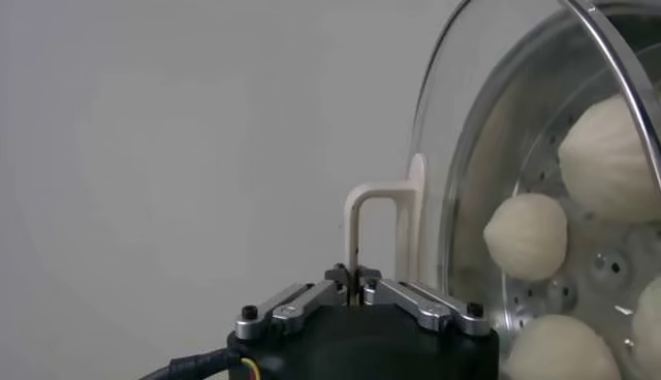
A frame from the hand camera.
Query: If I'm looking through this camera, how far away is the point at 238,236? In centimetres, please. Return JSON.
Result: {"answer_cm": 54.6}
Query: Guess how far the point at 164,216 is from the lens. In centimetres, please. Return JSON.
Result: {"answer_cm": 53.5}
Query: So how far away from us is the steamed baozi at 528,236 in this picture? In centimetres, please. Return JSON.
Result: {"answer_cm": 27.3}
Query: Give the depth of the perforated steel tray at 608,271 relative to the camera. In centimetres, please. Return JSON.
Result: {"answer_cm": 22.9}
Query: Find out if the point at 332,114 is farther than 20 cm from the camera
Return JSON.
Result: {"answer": true}
